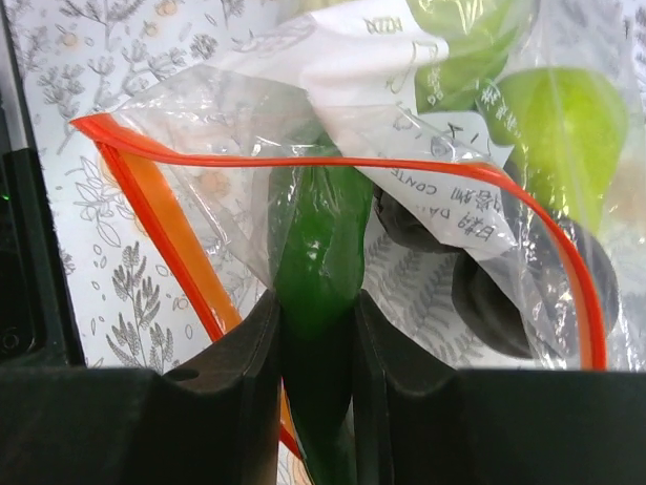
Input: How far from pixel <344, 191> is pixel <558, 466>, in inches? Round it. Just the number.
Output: 4
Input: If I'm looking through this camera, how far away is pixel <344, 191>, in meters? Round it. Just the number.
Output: 0.12
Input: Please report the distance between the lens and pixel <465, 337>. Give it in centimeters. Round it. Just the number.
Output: 23
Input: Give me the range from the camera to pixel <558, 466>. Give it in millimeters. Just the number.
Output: 29
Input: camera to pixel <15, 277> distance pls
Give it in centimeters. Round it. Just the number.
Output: 24
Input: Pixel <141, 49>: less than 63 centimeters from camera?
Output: yes
